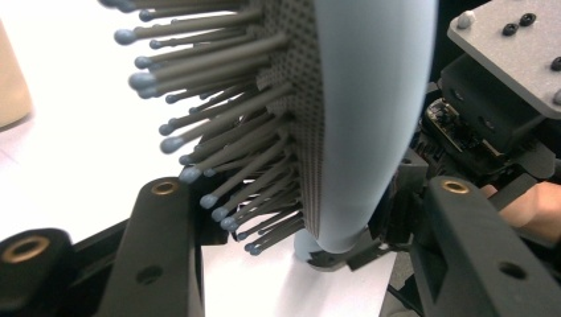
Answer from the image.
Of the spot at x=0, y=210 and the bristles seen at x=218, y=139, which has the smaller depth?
bristles seen at x=218, y=139
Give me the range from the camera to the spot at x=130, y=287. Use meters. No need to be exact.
0.05
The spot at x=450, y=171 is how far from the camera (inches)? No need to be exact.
6
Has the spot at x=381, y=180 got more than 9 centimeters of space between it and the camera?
no
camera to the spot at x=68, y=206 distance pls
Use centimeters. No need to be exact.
19
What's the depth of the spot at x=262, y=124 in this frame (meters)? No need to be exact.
0.07
